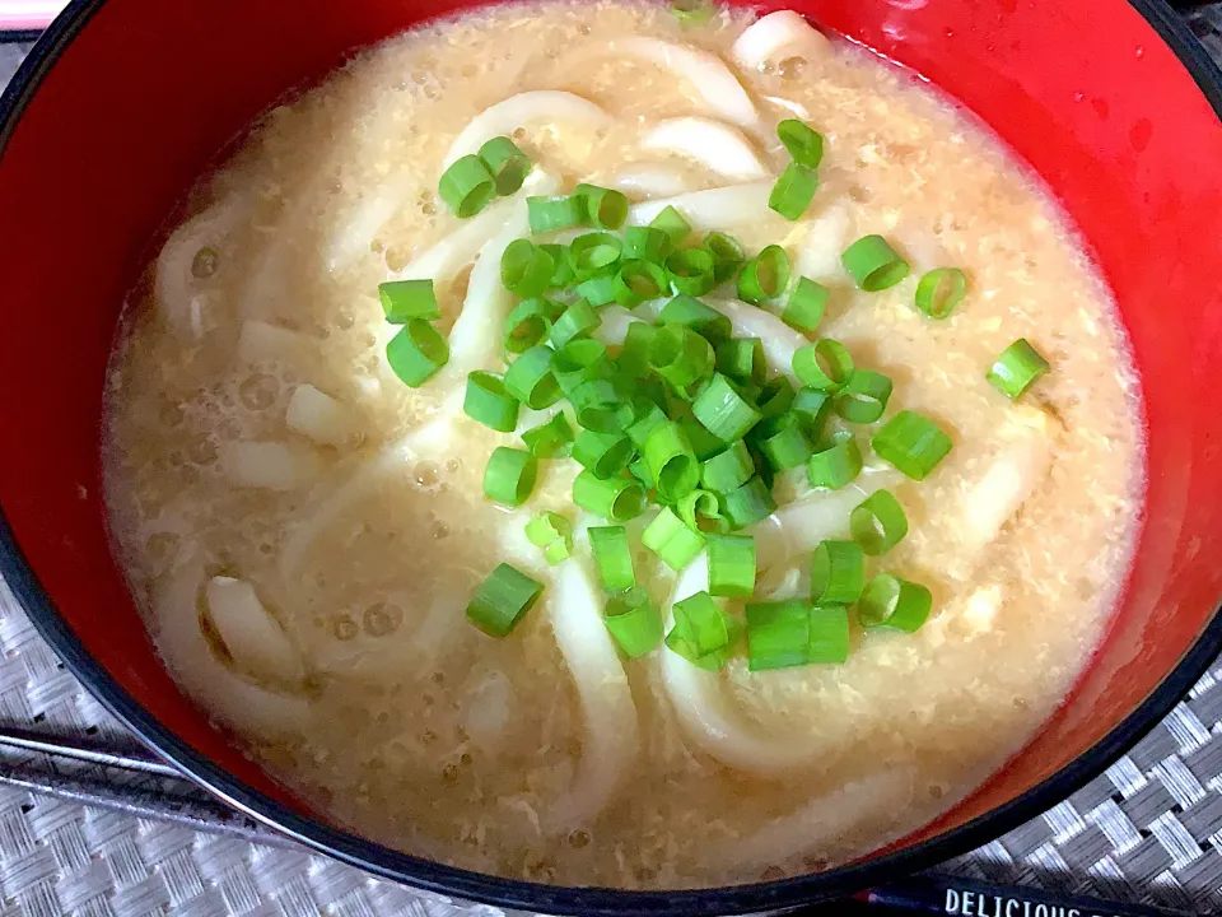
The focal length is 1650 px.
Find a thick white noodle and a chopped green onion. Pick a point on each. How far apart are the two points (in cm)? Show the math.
Thick white noodle: at (719, 707), depth ≈ 23.8 cm
Chopped green onion: at (912, 443), depth ≈ 25.4 cm
Difference in the image plane ≈ 4.9 cm
Depth difference = 25.4 - 23.8 = 1.6 cm
Distance = √(difference in the image plane² + depth difference²) = √(4.9² + 1.6²) = 5.2 cm
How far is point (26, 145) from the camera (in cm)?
24.3
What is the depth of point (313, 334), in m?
0.27
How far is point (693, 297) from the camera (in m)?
0.26
